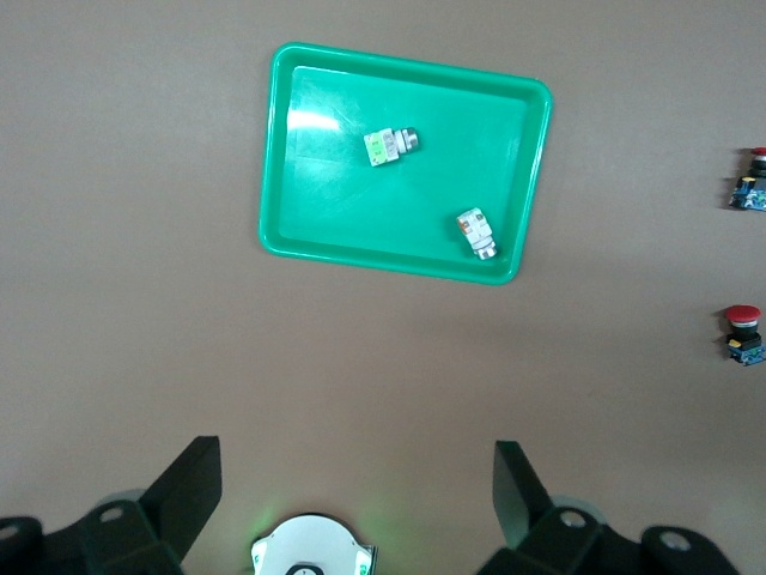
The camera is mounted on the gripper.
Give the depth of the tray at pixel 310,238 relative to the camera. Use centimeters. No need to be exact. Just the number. 62
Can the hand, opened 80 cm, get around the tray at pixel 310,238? Yes.
